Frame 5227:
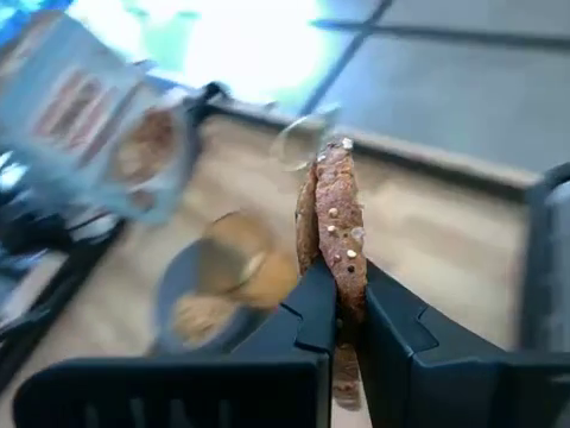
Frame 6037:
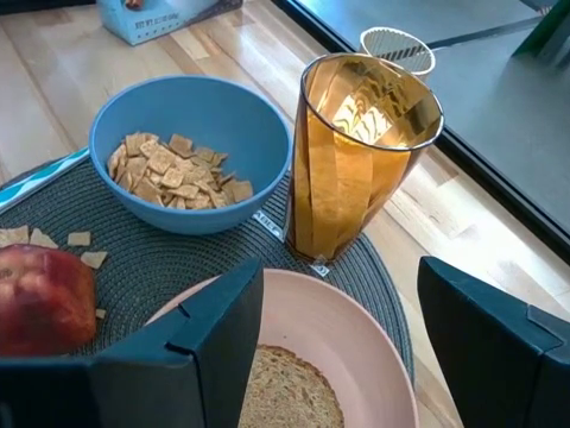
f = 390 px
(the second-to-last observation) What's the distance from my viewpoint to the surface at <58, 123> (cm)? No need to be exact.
roughly 57 cm
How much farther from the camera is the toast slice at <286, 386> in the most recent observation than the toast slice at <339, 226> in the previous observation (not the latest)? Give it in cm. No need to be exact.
18 cm
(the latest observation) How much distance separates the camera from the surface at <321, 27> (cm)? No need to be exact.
roughly 55 cm
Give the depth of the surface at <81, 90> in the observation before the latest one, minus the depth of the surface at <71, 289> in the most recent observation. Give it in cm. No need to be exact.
36 cm
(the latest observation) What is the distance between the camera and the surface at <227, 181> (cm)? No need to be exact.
roughly 35 cm
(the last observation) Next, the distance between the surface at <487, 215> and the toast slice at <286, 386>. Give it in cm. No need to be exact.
roughly 29 cm
